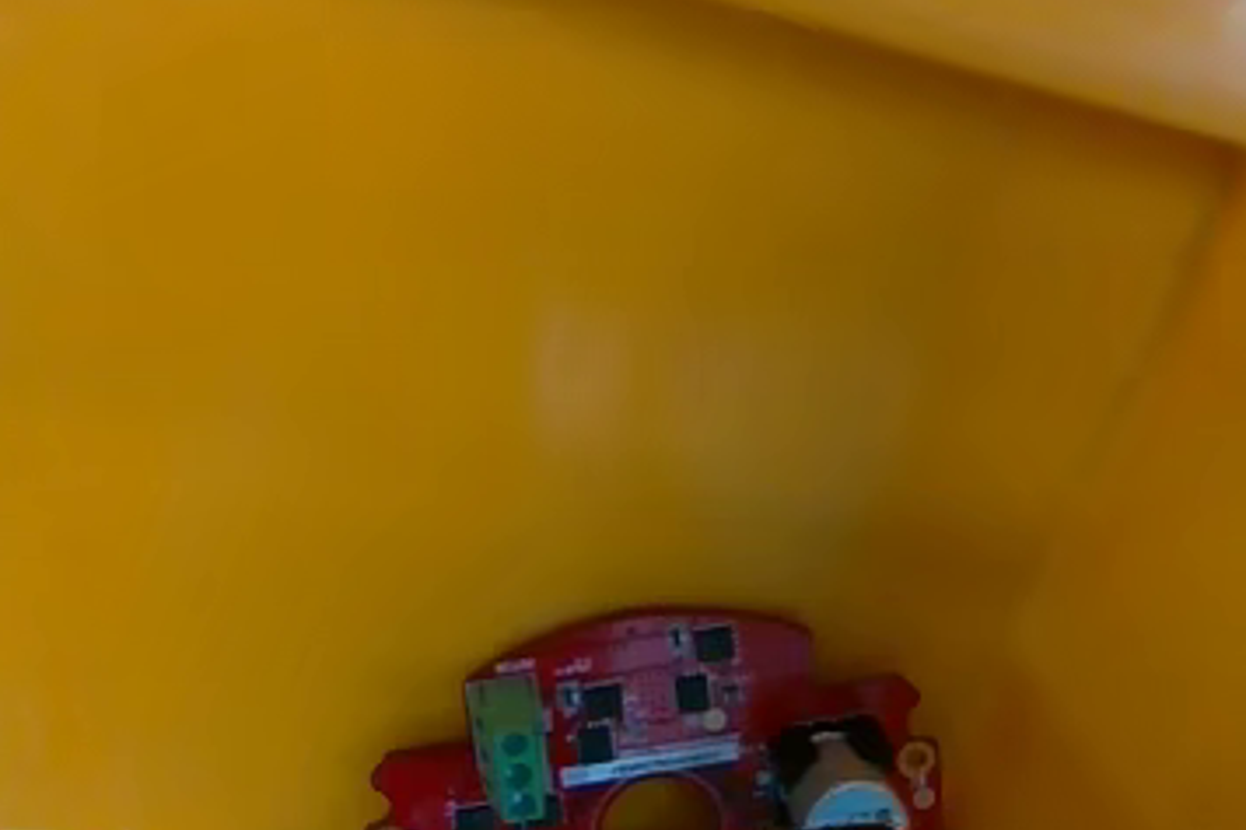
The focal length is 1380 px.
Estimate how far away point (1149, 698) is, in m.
0.20
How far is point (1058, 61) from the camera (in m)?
0.12
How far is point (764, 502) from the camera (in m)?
0.21
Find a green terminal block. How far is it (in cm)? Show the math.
Position in the image: (509, 730)
Opposite edges: (499, 676), (526, 824)
Size in the image = √((526 - 499)² + (824 - 676)²) = 150 px
Real size ≈ 2.2 cm
Depth = focal length · real size / size in the image = 1380 · 2.2 / 150 = 20.2 cm
